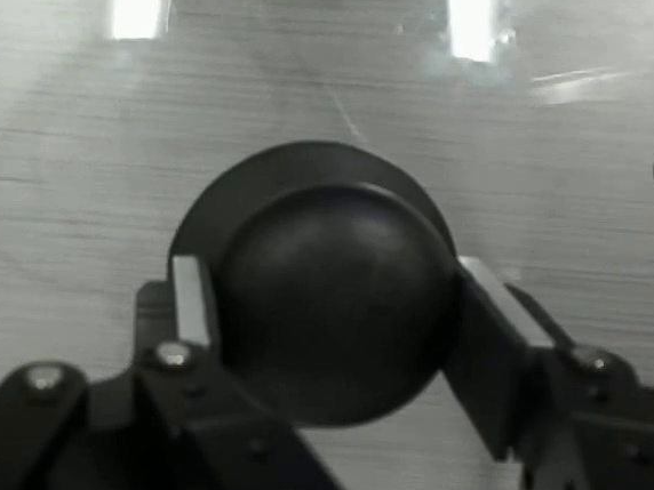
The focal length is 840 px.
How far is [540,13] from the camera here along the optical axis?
286 mm

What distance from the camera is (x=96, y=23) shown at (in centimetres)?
26.5

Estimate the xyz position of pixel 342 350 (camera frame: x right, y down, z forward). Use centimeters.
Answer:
(0.2, 1.9, 15.2)

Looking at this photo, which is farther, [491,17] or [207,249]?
[491,17]

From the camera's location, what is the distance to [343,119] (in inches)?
10.91

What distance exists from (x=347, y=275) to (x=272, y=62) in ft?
0.460

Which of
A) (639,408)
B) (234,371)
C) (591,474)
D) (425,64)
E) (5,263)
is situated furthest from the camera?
(425,64)

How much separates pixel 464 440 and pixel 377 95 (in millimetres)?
114

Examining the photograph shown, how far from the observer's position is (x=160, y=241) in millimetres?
268

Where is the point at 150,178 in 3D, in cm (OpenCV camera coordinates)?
(-5.7, -2.2, 26.8)

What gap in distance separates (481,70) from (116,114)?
119 mm

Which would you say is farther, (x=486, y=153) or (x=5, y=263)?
(x=486, y=153)

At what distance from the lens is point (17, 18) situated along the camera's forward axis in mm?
261

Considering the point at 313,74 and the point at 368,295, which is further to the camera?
the point at 313,74

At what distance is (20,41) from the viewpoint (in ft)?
0.856

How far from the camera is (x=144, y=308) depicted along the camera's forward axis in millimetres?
146

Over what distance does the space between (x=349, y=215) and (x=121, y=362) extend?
140 mm

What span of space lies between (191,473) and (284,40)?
19.7cm

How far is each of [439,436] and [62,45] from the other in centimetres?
17.6

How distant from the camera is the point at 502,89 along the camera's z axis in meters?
0.284

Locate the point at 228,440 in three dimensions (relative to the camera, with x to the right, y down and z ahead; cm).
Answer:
(-1.2, 2.3, 10.0)

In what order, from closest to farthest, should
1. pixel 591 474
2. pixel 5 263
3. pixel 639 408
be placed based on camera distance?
1. pixel 591 474
2. pixel 639 408
3. pixel 5 263

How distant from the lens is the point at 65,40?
0.864 feet
